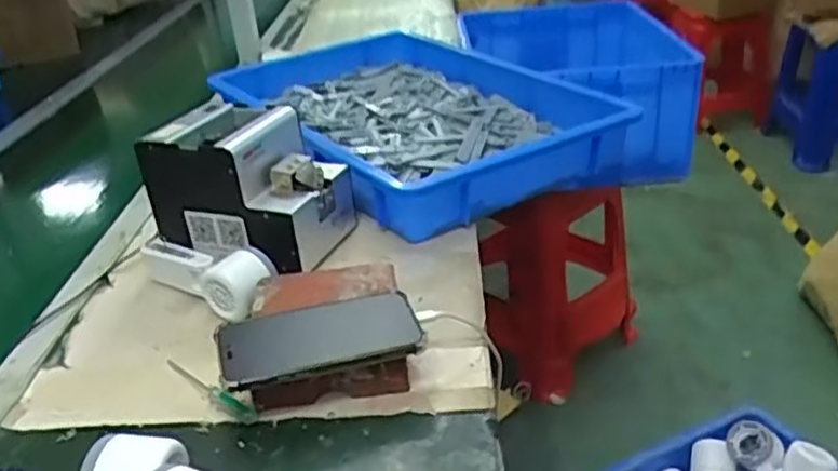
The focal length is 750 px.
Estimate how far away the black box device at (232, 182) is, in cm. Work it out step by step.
Opposite edges: (142, 179), (351, 179)
True size ≈ 22.5 cm
Apparent size = 351 − 142 = 209 px
Depth = focal length × true size / apparent size = 750 × 22.5 / 209 = 80.7 cm
